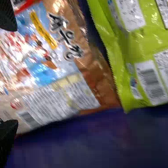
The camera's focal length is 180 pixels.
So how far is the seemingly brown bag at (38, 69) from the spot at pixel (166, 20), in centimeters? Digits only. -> 14.4
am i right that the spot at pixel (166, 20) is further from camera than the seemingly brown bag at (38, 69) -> Nope
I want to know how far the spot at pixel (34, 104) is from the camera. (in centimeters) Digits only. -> 23.6
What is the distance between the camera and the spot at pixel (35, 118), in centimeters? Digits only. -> 24.9
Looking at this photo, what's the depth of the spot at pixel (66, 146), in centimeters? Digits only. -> 21.5
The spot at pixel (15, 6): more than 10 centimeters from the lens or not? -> Yep
